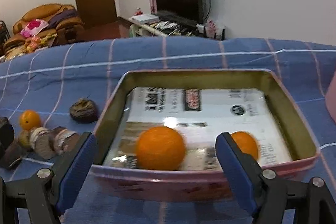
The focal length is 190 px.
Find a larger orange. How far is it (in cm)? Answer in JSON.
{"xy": [160, 151], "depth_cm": 15.6}
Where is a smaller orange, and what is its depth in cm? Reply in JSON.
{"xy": [245, 144], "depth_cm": 15.0}
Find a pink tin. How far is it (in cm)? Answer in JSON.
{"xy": [205, 183], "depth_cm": 12.1}
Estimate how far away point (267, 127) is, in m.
0.198
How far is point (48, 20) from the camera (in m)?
3.085
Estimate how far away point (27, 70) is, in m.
0.330
